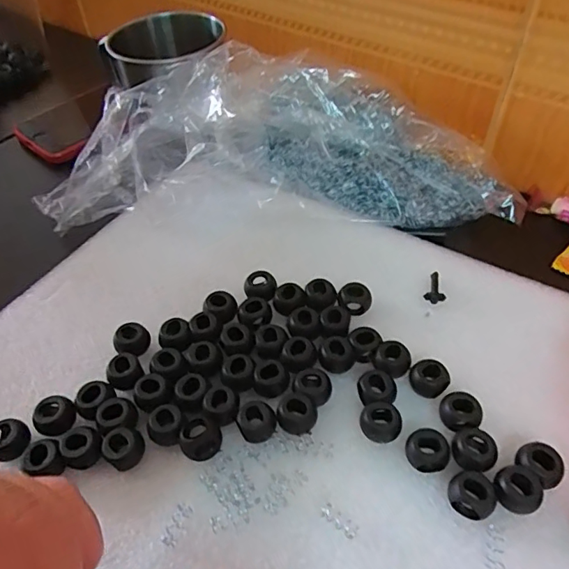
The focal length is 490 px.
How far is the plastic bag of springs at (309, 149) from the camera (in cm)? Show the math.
Edges: (35, 203), (523, 197)
Actual size ≈ 31.2 cm
Apparent size = sqrt((523 - 35)^2 + (203 - 197)^2) = 488 px
Depth = focal length * actual size / apparent size = 490 * 31.2 / 488 = 31.3 cm
